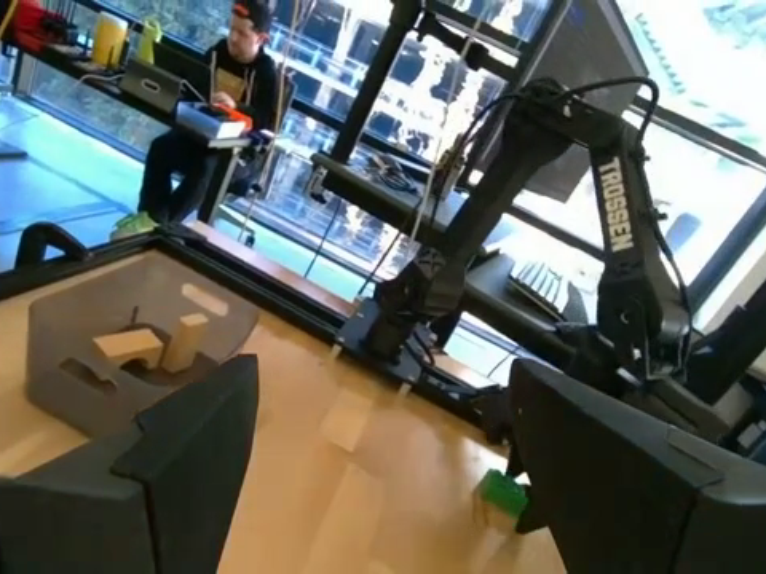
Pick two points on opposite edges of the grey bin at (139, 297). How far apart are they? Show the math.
Real span ≈ 21.6 cm
Edge pixels: (29, 398), (208, 279)
Apparent span = √((208 − 29)² + (398 − 279)²) = 215 px
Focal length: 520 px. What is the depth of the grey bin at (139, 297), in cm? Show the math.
Distance = focal length × real span / apparent span = 520 × 21.6 / 215 = 52.2 cm
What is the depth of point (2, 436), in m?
0.389
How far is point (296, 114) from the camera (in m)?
3.476
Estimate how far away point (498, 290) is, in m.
1.110
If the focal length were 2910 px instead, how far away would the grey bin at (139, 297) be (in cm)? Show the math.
Distance = focal length × real span / apparent span = 2910 × 21.6 / 215 = 292.4 cm
